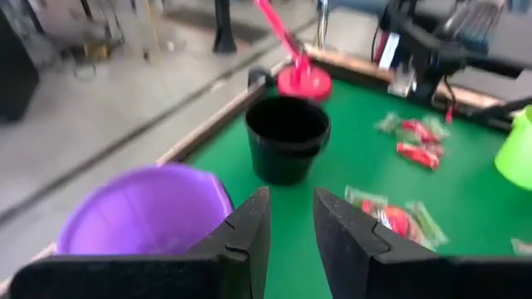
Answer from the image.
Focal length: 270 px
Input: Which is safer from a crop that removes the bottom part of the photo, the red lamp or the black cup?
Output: the red lamp
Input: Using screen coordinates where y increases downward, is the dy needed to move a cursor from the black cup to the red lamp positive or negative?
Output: negative
